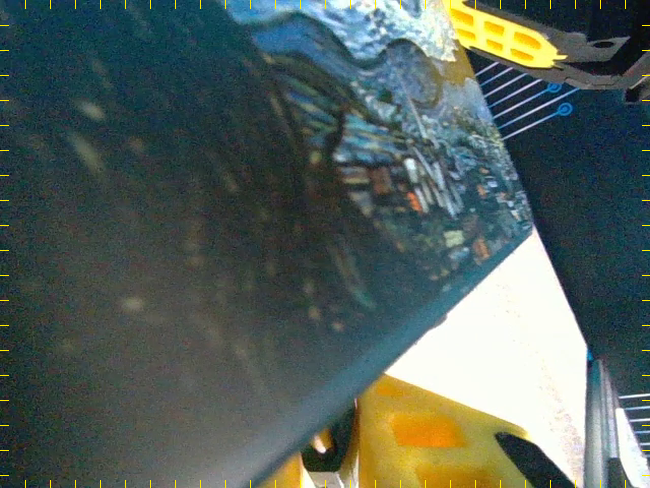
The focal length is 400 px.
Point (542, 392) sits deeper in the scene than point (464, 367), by 9cm.
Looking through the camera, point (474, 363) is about 23cm away.
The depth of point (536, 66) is 15cm.
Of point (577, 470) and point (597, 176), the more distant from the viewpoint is point (597, 176).
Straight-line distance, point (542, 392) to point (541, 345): 6cm.
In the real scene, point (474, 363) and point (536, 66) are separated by 16cm, point to point.
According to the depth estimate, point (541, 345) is 36cm from the camera.
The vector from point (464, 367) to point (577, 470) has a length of 19cm.
